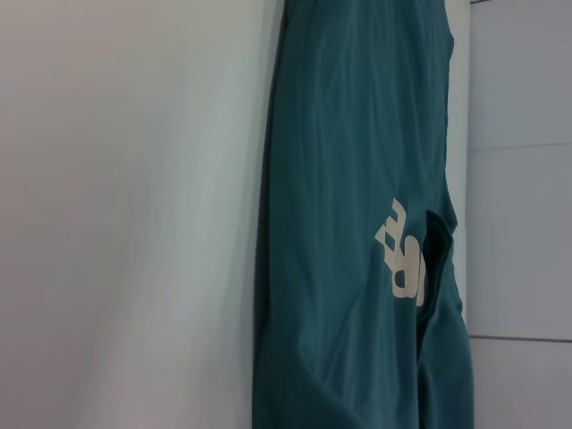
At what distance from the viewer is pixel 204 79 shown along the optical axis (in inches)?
6.36

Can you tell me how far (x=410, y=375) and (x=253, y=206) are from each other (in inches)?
9.53

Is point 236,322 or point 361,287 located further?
point 361,287

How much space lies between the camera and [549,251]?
97.1cm

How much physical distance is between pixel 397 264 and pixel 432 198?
0.647 ft

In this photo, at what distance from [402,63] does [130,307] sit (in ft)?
1.17

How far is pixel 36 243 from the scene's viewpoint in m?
0.11

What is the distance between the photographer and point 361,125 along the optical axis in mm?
299

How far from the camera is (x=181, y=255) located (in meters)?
0.15

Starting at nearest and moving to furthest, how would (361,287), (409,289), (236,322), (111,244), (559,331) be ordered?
(111,244), (236,322), (361,287), (409,289), (559,331)

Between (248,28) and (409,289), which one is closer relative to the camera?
(248,28)

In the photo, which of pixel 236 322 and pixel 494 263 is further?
pixel 494 263

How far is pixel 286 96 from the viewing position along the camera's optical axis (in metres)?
0.20

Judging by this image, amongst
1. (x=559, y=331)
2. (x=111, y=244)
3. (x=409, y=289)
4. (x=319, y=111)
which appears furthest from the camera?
(x=559, y=331)

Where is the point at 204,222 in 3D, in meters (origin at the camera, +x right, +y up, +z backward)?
(-0.022, -0.001, -0.161)

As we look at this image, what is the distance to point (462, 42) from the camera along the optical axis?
102.9cm

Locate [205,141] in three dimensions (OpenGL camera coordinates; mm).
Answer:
(-22, 23, -162)

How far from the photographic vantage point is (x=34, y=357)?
0.10 m

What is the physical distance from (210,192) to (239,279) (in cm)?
3.3

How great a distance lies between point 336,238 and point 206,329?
102 mm

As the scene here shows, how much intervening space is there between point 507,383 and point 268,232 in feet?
2.76

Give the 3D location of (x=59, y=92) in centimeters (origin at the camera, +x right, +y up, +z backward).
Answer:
(-4.5, 2.6, -11.1)

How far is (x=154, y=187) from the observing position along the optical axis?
13.9 cm
